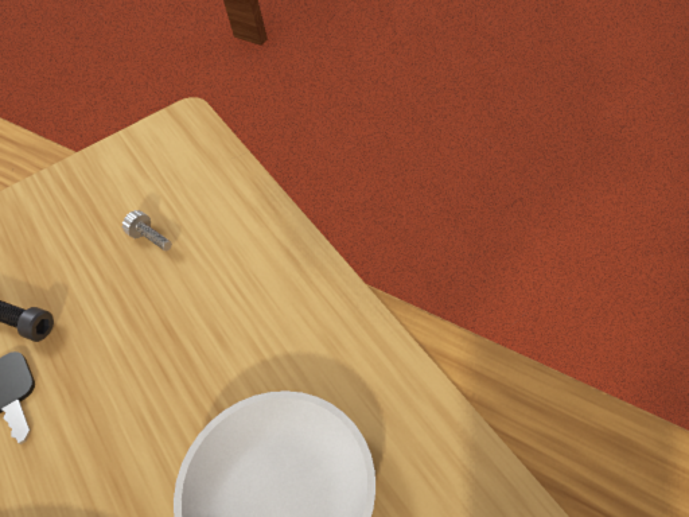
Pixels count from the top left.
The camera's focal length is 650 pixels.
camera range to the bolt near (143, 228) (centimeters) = 33.8
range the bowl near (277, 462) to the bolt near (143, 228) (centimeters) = 14.6
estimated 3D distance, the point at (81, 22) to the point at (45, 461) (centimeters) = 206.4
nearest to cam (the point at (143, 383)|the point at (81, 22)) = point at (143, 383)
